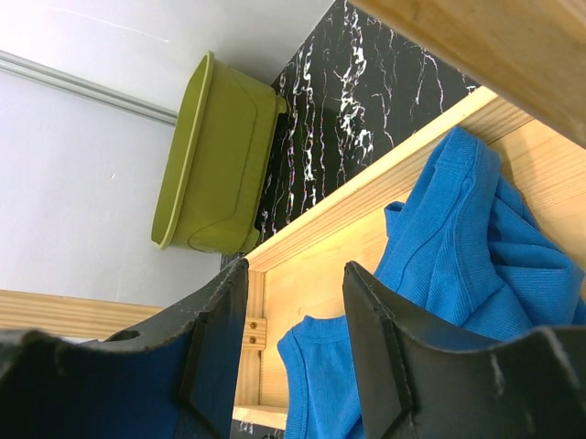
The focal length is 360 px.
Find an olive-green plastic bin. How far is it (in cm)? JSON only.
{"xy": [226, 121], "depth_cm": 63.8}
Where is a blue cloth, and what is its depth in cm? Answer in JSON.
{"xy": [314, 349], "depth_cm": 33.5}
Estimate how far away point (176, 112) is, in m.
0.93
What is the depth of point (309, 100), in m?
0.62
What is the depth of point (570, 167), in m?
0.23
